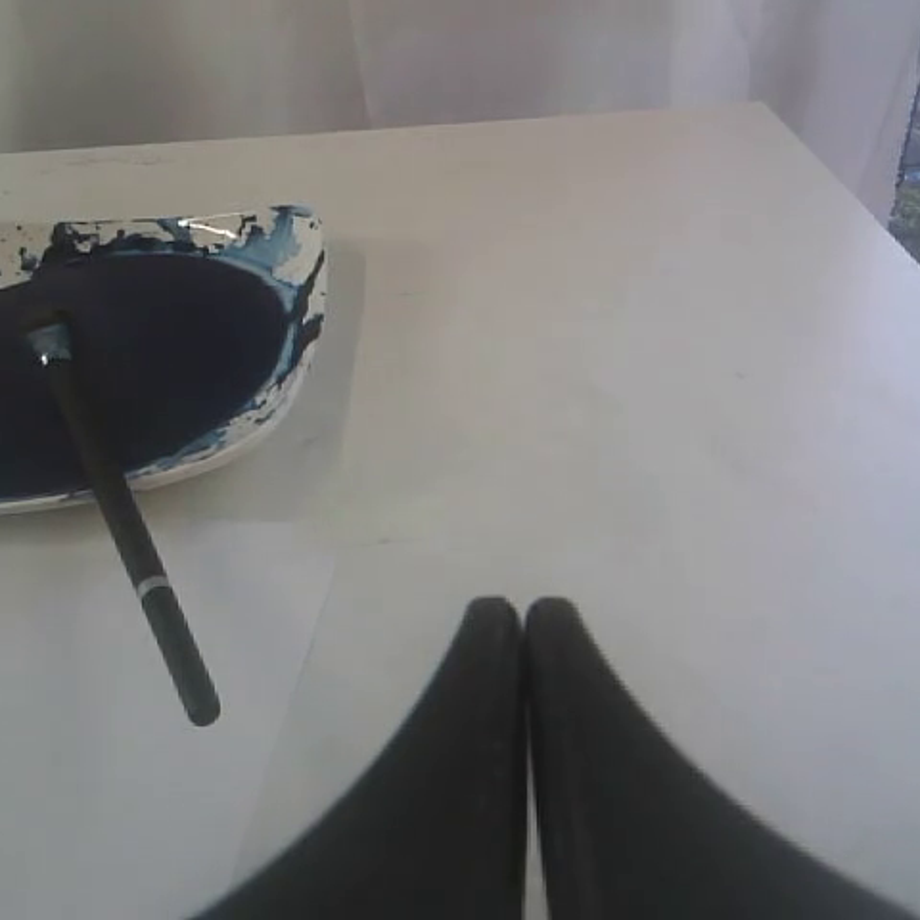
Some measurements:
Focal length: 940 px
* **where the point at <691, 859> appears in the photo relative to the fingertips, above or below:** Below
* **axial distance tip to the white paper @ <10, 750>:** 136 mm
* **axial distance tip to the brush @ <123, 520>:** 189 mm
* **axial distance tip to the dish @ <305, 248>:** 400 mm
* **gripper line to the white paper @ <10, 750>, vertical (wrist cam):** Down: 121 mm
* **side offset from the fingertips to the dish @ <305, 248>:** Left: 101 mm
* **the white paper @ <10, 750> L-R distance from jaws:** Left: 149 mm
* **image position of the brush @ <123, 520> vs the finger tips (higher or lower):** Higher
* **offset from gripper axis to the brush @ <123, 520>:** Left: 127 mm, down: 70 mm
